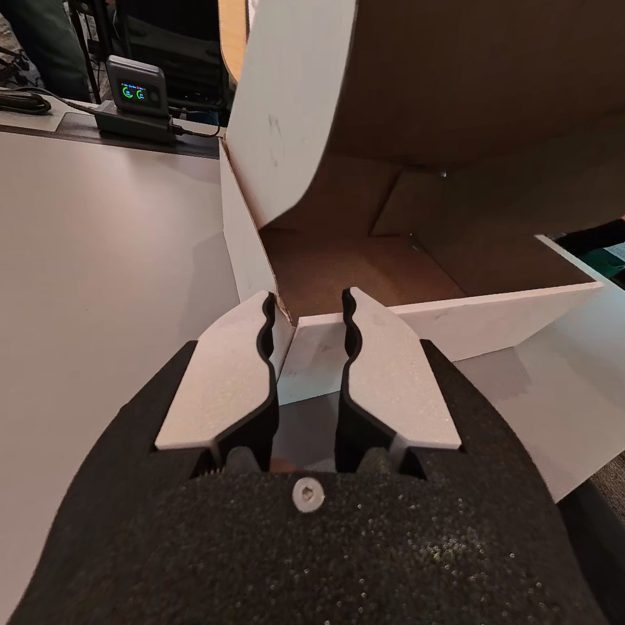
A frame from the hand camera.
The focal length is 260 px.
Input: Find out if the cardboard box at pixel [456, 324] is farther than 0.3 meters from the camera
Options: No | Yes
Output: No
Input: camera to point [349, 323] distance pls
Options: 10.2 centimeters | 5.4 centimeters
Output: 10.2 centimeters
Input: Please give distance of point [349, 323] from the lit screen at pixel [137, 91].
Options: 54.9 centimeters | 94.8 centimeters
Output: 54.9 centimeters
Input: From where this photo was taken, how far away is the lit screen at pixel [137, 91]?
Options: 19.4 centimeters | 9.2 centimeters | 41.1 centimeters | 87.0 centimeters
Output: 41.1 centimeters
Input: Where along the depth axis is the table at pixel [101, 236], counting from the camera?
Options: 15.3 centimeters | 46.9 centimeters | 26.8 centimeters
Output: 26.8 centimeters
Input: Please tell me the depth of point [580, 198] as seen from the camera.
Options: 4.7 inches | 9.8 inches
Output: 9.8 inches
